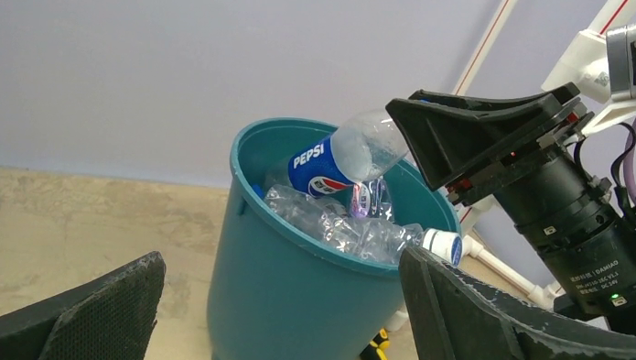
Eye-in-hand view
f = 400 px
What depth would a depth sensor at the camera report for the bottle @ (339, 157)? A rough figure will do.
Answer:
Roughly 38 cm
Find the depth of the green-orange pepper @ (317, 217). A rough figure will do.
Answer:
Not in view
